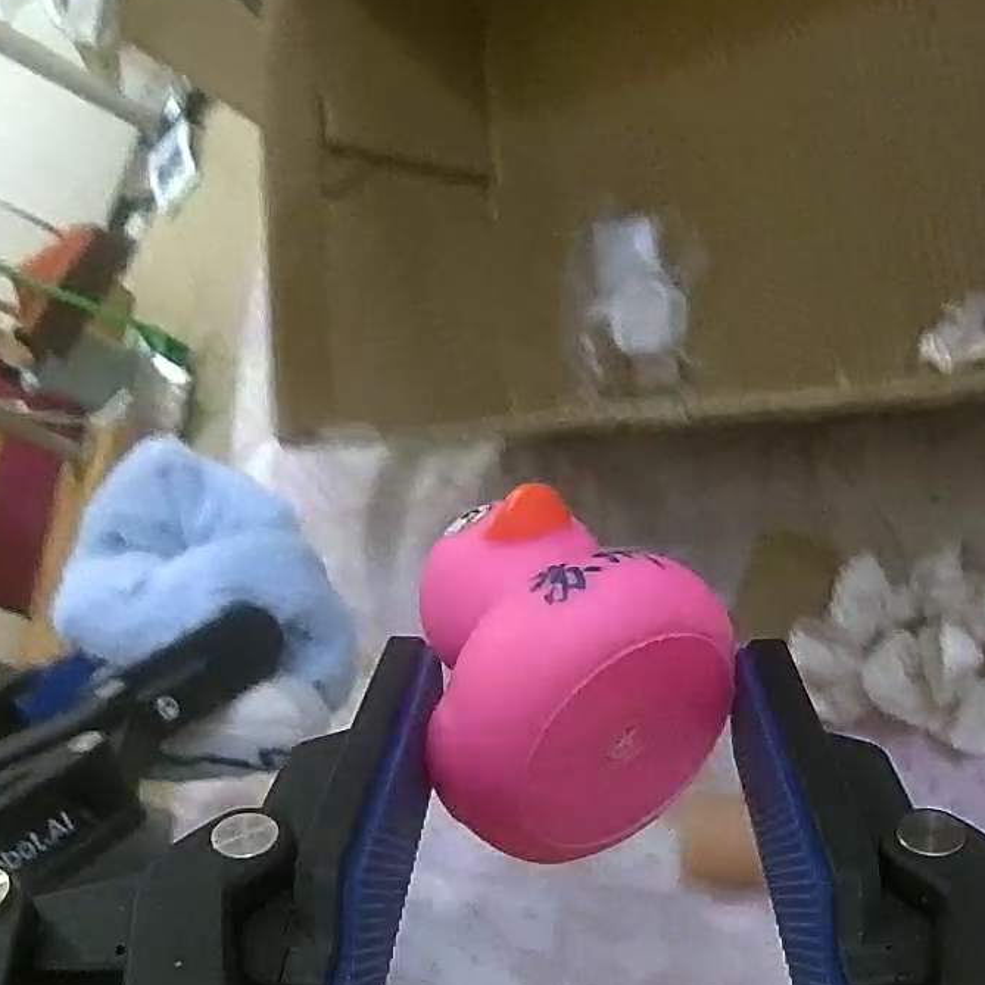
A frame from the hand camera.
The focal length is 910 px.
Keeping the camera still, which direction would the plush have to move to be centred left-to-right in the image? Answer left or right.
Right
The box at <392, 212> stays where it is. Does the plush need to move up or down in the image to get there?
Up
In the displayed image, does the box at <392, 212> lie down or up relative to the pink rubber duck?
Up
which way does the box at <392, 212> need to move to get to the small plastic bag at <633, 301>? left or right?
Right
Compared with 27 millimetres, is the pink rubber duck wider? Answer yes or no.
Yes
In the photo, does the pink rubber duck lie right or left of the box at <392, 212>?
Right
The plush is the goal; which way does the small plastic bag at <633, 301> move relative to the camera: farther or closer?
Closer
